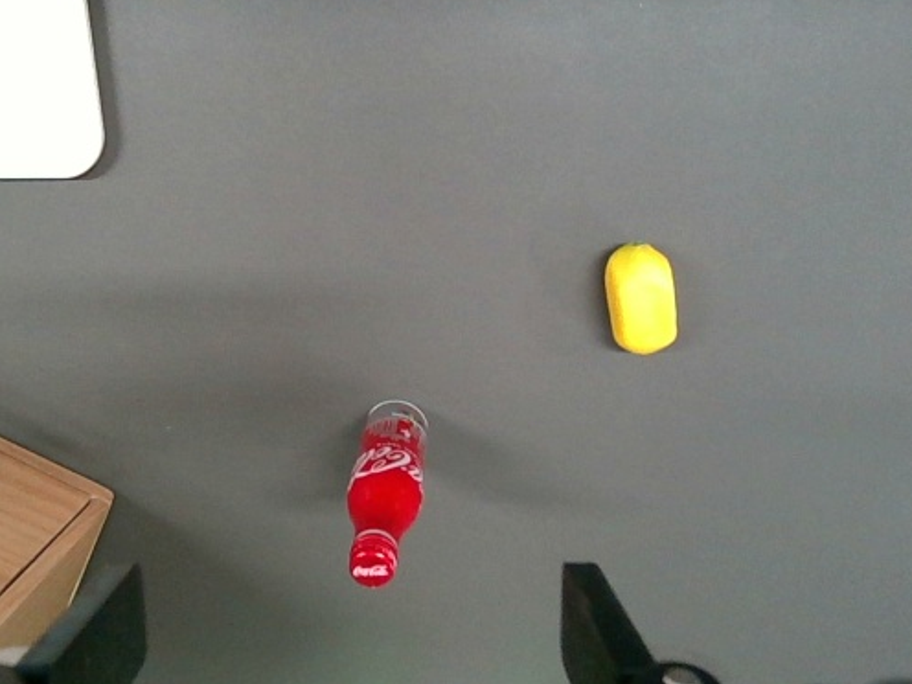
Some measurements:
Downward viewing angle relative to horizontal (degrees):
71
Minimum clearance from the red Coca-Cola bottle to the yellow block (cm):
15
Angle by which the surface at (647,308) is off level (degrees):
7
